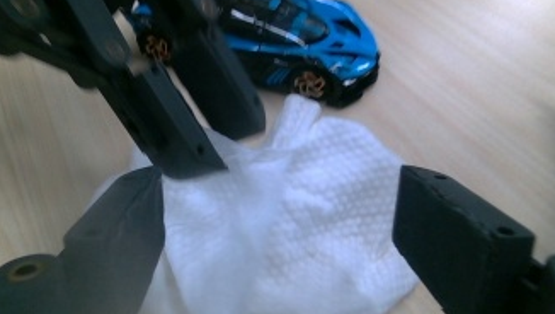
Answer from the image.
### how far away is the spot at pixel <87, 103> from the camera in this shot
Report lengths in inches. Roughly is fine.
8

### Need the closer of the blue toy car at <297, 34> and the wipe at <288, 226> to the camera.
wipe

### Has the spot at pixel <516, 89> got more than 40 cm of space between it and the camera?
No

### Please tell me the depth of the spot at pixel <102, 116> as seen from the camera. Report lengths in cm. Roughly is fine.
19

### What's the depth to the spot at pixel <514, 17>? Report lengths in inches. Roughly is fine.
11

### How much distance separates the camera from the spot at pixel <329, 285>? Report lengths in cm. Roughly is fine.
11

